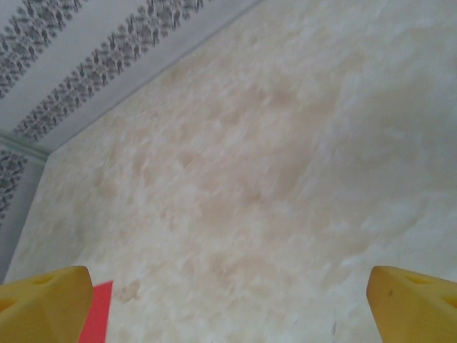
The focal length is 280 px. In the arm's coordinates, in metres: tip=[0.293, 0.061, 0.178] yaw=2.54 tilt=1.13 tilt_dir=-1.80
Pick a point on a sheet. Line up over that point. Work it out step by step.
Sheet: at (98, 314)
Going straight down, the gripper lands at: (366, 315)
Gap right in the picture: about -0.363 m
Gap up in the picture: about 0.019 m
Picture right, in the arm's axes = (cos(yaw), sin(yaw)) = (cos(2.54), sin(2.54)) = (-0.824, 0.566)
Picture up, in the arm's axes = (-sin(yaw), cos(yaw)) = (-0.566, -0.824)
Move = gap right * picture right + gap up * picture up = -0.363 * (-0.824, 0.566) + 0.019 * (-0.566, -0.824) = (0.288, -0.221) m
Target = tip + move = (0.293, 0.061) + (0.288, -0.221) = (0.581, -0.160) m
Distance to move = sqrt(0.288^2 + (-0.221)^2) = 0.363 m
Already lined up (within 0.02 m)? 0.363 >= 0.02, so no
